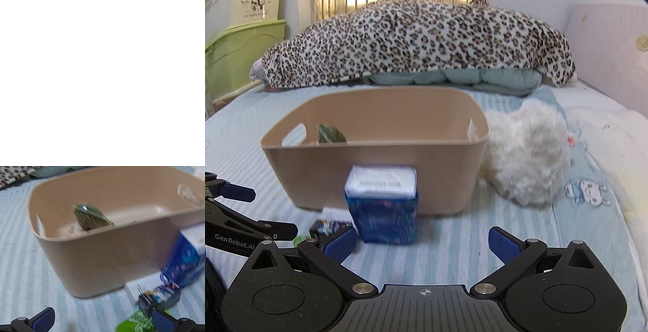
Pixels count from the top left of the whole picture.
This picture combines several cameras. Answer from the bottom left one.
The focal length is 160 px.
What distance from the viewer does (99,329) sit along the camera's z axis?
0.598 ft

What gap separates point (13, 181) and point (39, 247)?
1.750ft

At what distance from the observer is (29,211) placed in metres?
0.182

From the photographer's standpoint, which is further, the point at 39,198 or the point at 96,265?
the point at 39,198

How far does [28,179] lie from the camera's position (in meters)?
0.640

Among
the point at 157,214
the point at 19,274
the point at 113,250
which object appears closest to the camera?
the point at 113,250

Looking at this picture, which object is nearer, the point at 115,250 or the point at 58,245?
the point at 58,245

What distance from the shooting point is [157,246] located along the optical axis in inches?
6.97

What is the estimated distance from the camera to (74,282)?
0.183 metres

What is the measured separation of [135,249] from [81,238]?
0.063m

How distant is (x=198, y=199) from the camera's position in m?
0.273

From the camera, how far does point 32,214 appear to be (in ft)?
0.614

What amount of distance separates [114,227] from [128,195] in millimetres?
241

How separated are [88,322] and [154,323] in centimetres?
9.6

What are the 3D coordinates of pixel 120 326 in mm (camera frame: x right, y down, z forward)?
(22, 95, 182)

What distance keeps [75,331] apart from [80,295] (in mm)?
49

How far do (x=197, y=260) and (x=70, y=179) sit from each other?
25.3cm

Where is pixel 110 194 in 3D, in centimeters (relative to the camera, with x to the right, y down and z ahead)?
(1.7, -11.7, 33.3)

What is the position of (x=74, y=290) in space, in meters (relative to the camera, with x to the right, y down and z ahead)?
(-0.036, 0.053, 0.199)

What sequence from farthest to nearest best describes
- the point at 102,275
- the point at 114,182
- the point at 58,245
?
the point at 114,182 > the point at 102,275 > the point at 58,245

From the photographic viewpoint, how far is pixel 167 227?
0.526 ft

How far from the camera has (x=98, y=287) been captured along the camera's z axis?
0.656ft

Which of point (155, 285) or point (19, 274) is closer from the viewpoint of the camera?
point (155, 285)
